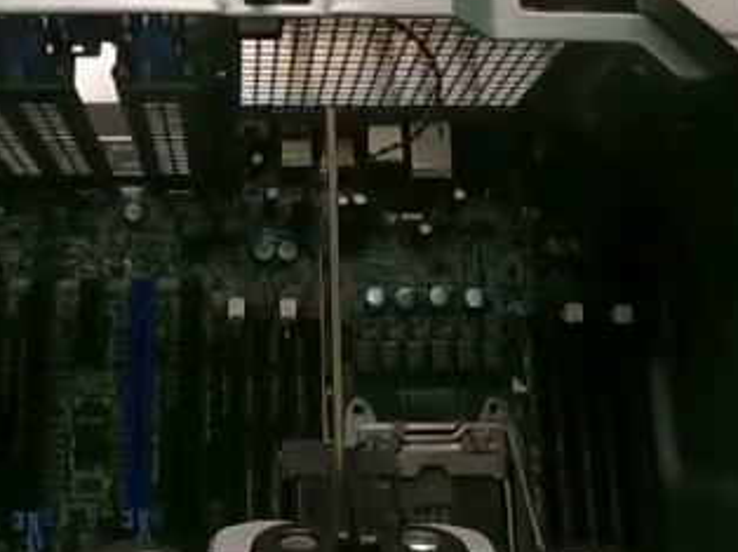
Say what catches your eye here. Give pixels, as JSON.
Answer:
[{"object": "ram", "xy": [332, 308]}]

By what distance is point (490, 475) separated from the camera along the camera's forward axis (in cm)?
38.3

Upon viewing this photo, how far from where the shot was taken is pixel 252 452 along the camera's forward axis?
37.5 centimetres

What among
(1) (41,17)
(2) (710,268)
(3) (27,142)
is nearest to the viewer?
(1) (41,17)

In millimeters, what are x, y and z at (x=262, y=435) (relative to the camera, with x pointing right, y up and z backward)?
(-43, -63, -376)

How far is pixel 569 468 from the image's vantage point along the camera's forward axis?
0.39 m

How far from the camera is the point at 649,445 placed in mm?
400

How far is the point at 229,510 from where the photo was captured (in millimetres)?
370

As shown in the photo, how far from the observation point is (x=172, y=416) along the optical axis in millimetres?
373

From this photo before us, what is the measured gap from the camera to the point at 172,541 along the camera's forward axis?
365 mm

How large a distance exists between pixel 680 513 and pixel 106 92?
0.27 m

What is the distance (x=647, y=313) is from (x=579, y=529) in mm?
92

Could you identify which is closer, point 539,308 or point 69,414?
point 69,414

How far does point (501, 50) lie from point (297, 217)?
0.12 m

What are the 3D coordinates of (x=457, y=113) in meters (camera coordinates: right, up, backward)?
(0.036, 0.067, -0.383)

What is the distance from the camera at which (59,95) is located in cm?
29.0

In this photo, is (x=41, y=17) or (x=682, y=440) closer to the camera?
(x=41, y=17)

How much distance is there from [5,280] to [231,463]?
0.12 meters
